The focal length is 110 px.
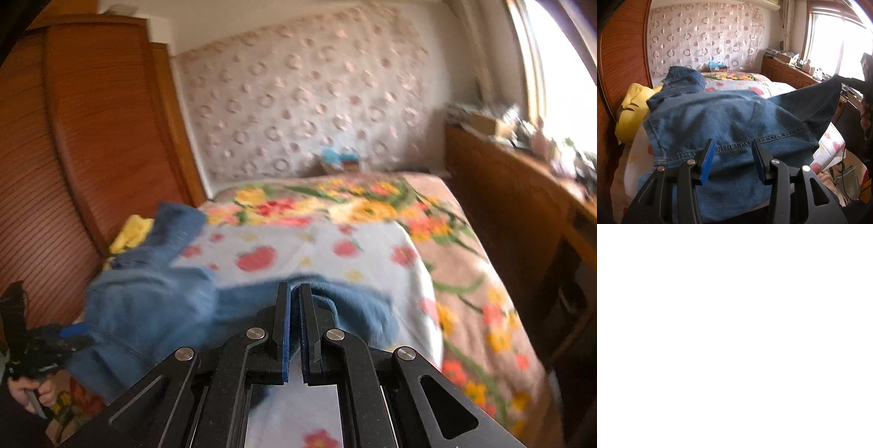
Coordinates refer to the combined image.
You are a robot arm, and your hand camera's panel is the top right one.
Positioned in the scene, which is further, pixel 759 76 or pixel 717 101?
pixel 759 76

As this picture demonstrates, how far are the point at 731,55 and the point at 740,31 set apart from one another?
0.54 meters

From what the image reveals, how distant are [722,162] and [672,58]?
209.1 cm

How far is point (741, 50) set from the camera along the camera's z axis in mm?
1819

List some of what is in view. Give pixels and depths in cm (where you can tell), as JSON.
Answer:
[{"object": "cushion", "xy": [631, 110]}, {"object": "pants", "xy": [728, 120], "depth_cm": 18.8}]

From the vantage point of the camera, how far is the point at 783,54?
5.265 ft

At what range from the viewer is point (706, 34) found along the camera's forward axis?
145.6 cm

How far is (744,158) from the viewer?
144mm

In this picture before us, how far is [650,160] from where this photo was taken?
149 mm

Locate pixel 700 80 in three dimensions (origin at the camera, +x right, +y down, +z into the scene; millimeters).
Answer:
(-128, -130, 377)

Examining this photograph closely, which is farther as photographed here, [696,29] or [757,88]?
[696,29]

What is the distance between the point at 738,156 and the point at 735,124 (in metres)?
0.06

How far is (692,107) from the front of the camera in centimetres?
19.2

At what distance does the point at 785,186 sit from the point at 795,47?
2373mm

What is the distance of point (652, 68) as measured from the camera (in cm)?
146.1

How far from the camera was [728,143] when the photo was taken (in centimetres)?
16.2

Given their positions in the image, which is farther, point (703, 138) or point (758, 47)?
point (758, 47)

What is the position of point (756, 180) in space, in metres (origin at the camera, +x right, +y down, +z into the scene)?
(0.031, 0.092, 0.124)
